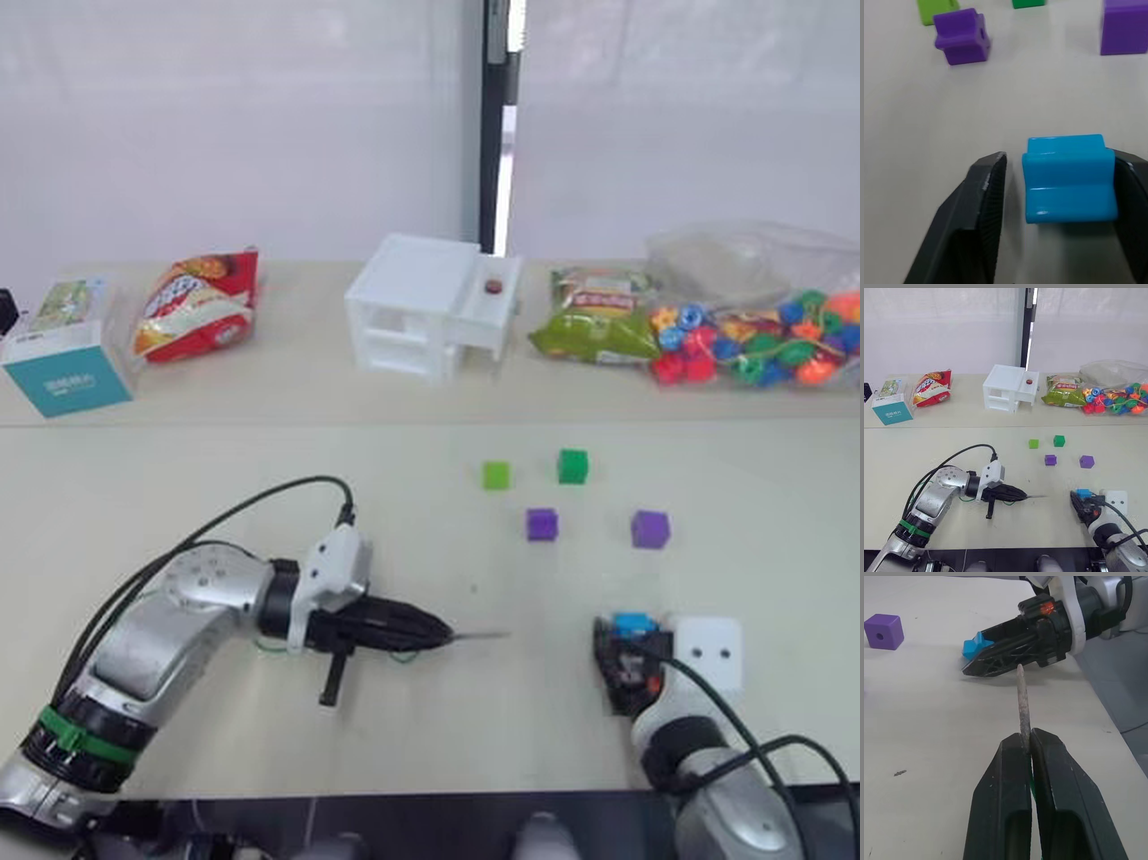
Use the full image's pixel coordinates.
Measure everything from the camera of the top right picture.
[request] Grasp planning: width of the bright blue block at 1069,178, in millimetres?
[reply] 32 millimeters
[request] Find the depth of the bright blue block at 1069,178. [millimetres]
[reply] 82 millimeters
